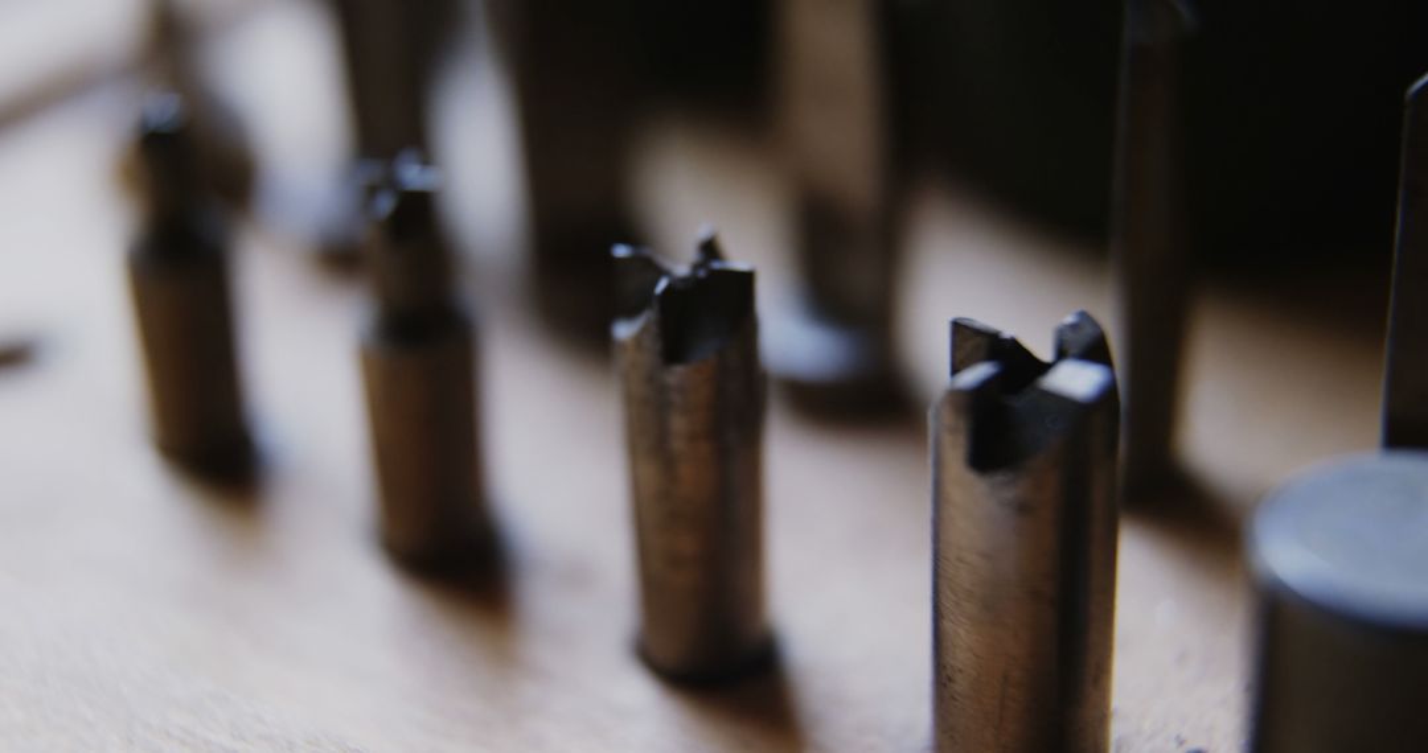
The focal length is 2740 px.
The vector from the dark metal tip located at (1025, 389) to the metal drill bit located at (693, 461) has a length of 4.2 cm.
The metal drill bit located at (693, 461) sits 25.7 cm from the camera.
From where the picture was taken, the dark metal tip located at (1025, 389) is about 22.6 cm away.
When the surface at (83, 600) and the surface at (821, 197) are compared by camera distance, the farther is the surface at (821, 197).
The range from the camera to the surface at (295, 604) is 28.2 cm.
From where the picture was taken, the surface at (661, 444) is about 25.7 cm away.
